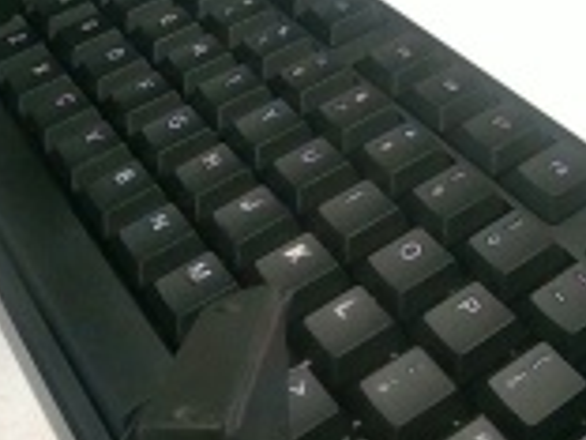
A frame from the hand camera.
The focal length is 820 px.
nearest to cam (the keyboard at x=332, y=174|the point at x=306, y=355): point at x=306, y=355
estimated depth of the point at x=50, y=171 (m): 0.212
direct distance the keyboard at x=332, y=174–the point at x=170, y=325 (m): 0.050
nearest pick (the point at x=557, y=95, the point at x=170, y=325): point at x=170, y=325
the point at x=50, y=355 camera range (m): 0.171
spatial distance the point at x=50, y=171 to the point at x=557, y=95 (m): 0.137
d(the point at x=50, y=355, the point at x=475, y=125) (m): 0.106
